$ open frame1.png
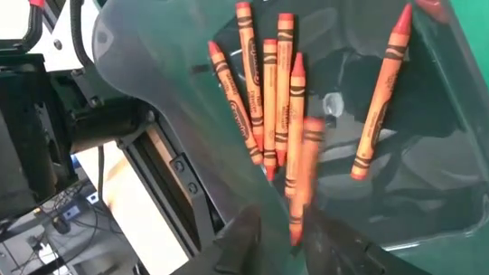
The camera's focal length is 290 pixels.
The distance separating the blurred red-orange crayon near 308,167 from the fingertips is 9.0 cm.
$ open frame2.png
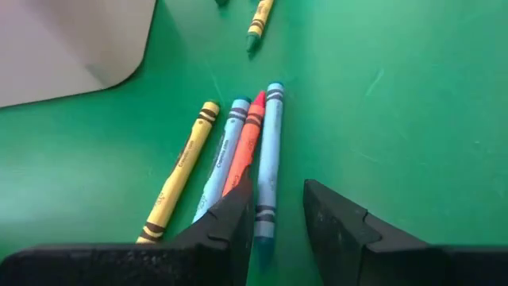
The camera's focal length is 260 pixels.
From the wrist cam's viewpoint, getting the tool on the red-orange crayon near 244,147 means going up.
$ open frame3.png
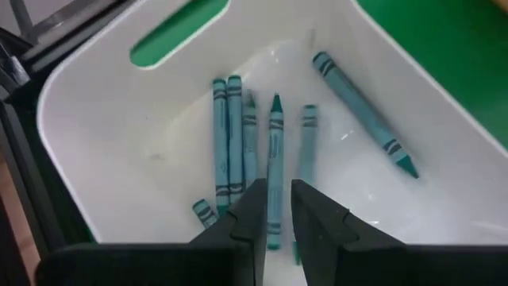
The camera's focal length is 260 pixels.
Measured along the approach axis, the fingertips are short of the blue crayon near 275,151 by 4.6 cm.
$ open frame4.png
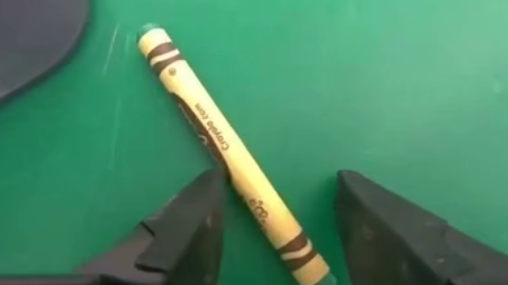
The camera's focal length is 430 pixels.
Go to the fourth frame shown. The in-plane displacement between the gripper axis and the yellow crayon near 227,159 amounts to 1.4 cm to the left and 0.7 cm up.
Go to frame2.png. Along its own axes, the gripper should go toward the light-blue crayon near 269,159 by 0.4 cm to the left and 1.1 cm up.
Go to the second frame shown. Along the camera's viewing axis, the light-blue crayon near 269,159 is 11.3 cm out.
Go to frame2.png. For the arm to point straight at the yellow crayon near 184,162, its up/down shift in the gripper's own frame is 0.7 cm up.
